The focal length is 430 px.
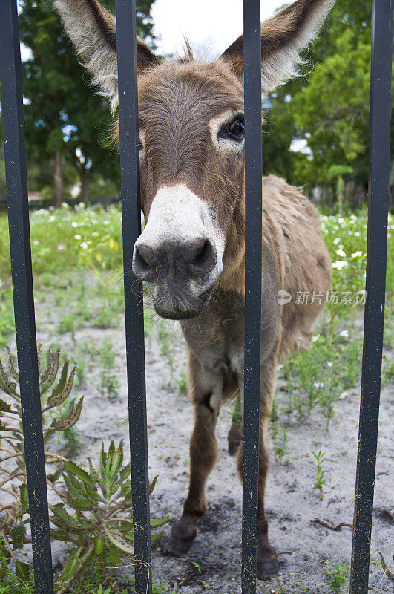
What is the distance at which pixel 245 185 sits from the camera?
1.19 meters

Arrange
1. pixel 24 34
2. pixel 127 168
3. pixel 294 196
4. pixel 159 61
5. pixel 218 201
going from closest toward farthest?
1. pixel 127 168
2. pixel 218 201
3. pixel 159 61
4. pixel 294 196
5. pixel 24 34

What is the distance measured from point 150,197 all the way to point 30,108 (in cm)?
2279

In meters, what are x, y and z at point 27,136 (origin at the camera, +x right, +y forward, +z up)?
(-8.48, 21.38, 8.01)

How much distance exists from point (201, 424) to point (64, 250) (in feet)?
18.8

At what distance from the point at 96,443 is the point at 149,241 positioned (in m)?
2.14

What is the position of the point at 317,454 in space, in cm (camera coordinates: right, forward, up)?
(79, 281, -103)

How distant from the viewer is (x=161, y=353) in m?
4.37

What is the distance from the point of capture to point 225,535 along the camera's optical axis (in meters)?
2.14

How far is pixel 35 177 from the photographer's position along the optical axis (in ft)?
117

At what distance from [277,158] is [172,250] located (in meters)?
29.9

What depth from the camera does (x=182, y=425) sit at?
10.4ft

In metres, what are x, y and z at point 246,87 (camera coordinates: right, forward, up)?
(0.13, 1.14, 0.56)

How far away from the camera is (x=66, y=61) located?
20.7 m

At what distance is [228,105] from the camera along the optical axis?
5.12 ft

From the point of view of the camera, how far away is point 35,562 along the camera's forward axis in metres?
1.38

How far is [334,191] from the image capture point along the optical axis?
2134cm

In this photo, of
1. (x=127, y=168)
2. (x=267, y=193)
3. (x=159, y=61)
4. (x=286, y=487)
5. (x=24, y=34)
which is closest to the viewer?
(x=127, y=168)

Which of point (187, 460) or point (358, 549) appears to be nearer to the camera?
point (358, 549)

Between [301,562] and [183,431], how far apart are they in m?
1.32

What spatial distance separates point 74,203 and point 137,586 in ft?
85.1

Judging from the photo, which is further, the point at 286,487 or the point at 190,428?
the point at 190,428

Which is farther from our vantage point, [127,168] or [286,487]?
[286,487]
